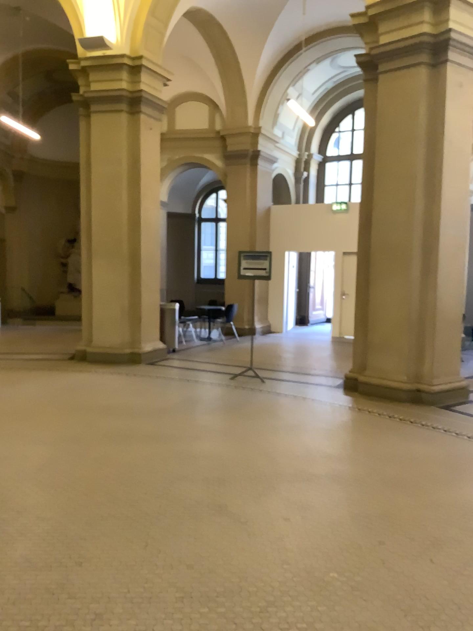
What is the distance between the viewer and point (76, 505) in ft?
11.3

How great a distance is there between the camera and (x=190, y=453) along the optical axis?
4.39m

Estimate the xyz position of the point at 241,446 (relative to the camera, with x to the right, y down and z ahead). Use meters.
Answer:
(0.05, 1.19, 4.60)

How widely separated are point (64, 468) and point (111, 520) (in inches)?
37.2

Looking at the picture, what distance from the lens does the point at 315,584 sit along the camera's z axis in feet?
8.69

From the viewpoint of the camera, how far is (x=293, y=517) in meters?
3.34

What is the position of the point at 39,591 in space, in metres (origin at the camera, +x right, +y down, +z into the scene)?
(-0.94, 1.36, 2.54)

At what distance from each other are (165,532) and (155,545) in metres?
0.14

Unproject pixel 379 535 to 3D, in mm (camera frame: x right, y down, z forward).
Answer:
(856, 1346, 3154)

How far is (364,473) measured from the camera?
4078 mm

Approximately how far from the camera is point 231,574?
2721mm

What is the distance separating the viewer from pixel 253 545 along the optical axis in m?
3.01

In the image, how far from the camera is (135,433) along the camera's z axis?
15.8 ft

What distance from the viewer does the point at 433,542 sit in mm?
3078
